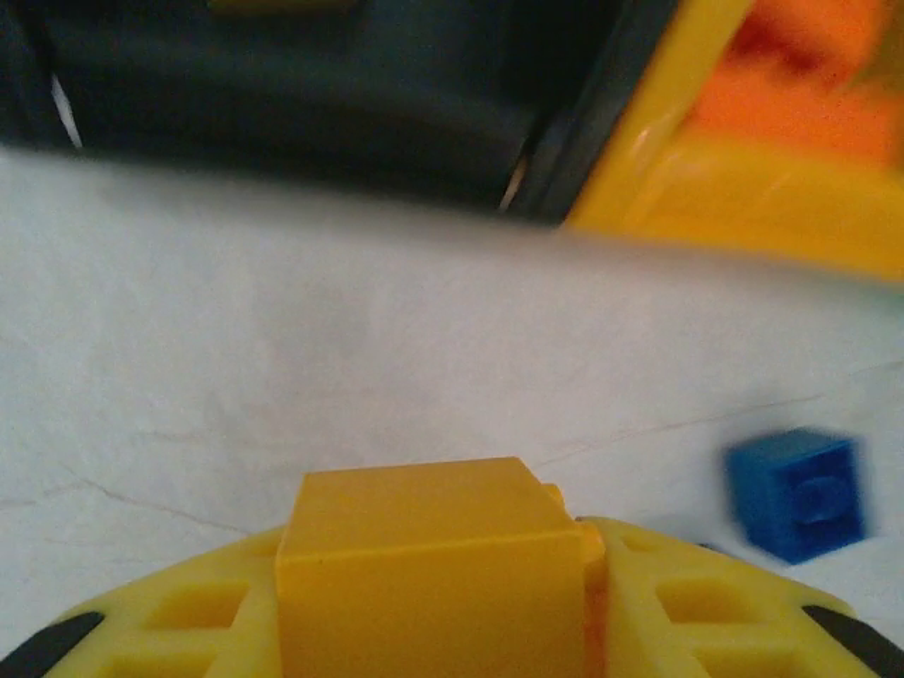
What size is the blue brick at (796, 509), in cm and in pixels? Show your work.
Physical size ≈ 3.9 cm
Opposite edges: (786, 431), (804, 561)
Apparent size = sqrt((804 - 786)^2 + (561 - 431)^2) = 131 px
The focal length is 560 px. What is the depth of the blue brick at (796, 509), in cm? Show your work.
Depth = focal length * physical size / apparent size = 560 * 3.9 / 131 = 16.7 cm
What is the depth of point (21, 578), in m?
0.136
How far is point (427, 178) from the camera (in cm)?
12.1
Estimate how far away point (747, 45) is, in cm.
14.4
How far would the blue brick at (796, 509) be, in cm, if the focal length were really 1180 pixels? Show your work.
Depth = focal length * physical size / apparent size = 1180 * 3.9 / 131 = 35.1 cm
